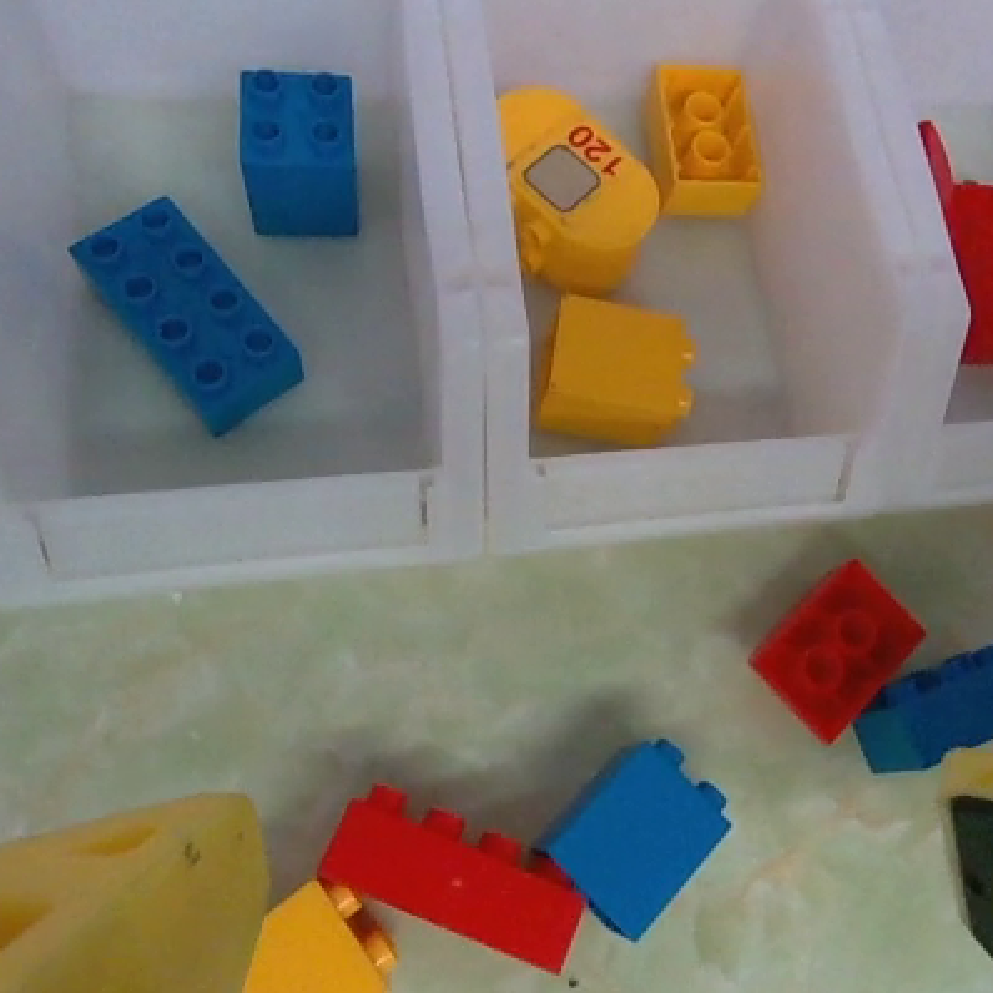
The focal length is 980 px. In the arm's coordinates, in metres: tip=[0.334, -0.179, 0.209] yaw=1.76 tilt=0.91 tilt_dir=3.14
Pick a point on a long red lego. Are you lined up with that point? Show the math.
Long red lego: pixel (502, 896)
Where the gripper would land, going straight down: (475, 830)
Error right in the image ≈ 0.007 m
Error up in the image ≈ -0.016 m
Image right, in the arm's axes = (cos(yaw), sin(yaw)) = (cos(1.76), sin(1.76)) = (-0.188, 0.982)
Image up, in the arm's axes = (-sin(yaw), cos(yaw)) = (-0.982, -0.188)
Move = error right × image right + error up × image up = 0.007 × (-0.188, 0.982) + (-0.016) × (-0.982, -0.188) = (0.014, 0.010) m
Target = tip + move = (0.334, -0.179) + (0.014, 0.010) = (0.348, -0.169) m
Distance to move = √(0.014² + 0.010²) = 0.017 m
Lined up (within 0.02 m)? 0.017 < 0.02, so yes
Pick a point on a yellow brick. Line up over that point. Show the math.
Yellow brick: pixel (612, 385)
Where the gripper would land, going straight down: (475, 830)
Error right in the image ≈ 0.029 m
Error up in the image ≈ 0.122 m
Image right, in the arm's axes = (cos(yaw), sin(yaw)) = (cos(1.76), sin(1.76)) = (-0.188, 0.982)
Image up, in the arm's axes = (-sin(yaw), cos(yaw)) = (-0.982, -0.188)
Move = error right × image right + error up × image up = 0.029 × (-0.188, 0.982) + 0.122 × (-0.982, -0.188) = (-0.125, 0.006) m
Target = tip + move = (0.334, -0.179) + (-0.125, 0.006) = (0.209, -0.173) m
Distance to move = √((-0.125)² + 0.006²) = 0.125 m
Lined up before the move (within 0.02 m)? 0.125 ≥ 0.02, so no
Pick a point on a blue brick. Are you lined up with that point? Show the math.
Blue brick: pixel (153, 268)
Where the gripper would land, going straight down: (475, 830)
Error right in the image ≈ -0.102 m
Error up in the image ≈ 0.148 m
Image right, in the arm's axes = (cos(yaw), sin(yaw)) = (cos(1.76), sin(1.76)) = (-0.188, 0.982)
Image up, in the arm's axes = (-sin(yaw), cos(yaw)) = (-0.982, -0.188)
Move = error right × image right + error up × image up = -0.102 × (-0.188, 0.982) + 0.148 × (-0.982, -0.188) = (-0.126, -0.128) m
Target = tip + move = (0.334, -0.179) + (-0.126, -0.128) = (0.208, -0.307) m
Distance to move = √((-0.126)² + (-0.128)²) = 0.180 m
Lined up (within 0.02 m)? 0.180 ≥ 0.02, so no
